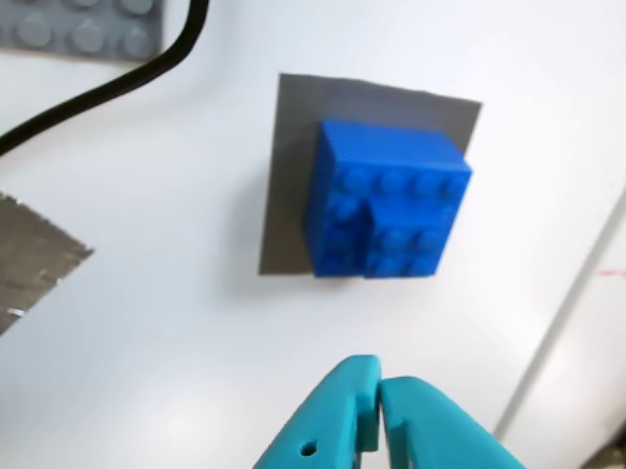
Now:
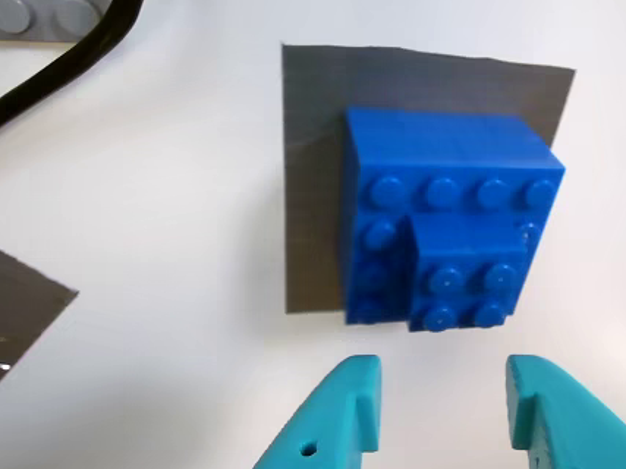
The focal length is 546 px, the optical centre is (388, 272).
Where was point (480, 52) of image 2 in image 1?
[418, 86]
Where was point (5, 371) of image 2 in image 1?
[18, 316]
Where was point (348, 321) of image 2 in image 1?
[316, 274]
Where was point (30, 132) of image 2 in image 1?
[81, 123]
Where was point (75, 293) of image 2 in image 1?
[91, 251]
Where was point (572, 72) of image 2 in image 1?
[481, 104]
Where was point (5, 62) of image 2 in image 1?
[72, 71]
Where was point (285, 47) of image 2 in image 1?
[281, 75]
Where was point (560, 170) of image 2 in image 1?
[470, 172]
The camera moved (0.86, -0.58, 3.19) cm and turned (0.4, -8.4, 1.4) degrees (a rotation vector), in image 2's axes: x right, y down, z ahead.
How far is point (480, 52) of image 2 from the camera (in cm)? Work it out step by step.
Match in image 1: (418, 86)
Lens distortion: small
With the camera's turn undone = (418, 86) rotated by (-0.4, 8.4, -1.4) degrees = (495, 85)
Parallax in y = 85 - 52 = 33 px
Pixels from centre = 85 - 272 = -187 px
Depth = (focal length * move down - pixels from centre * move ahead) / parallax = (546 * (-0.58) - (-187) * 3.19) / 33 = (-316.68 - (-596.53)) / 33 = 279.85 / 33 = 8.5 cm
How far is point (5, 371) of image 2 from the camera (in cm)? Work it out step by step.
Match in image 1: (18, 316)
Lens distortion: too large to triangulate
Depth by eye ~ 10.4 cm
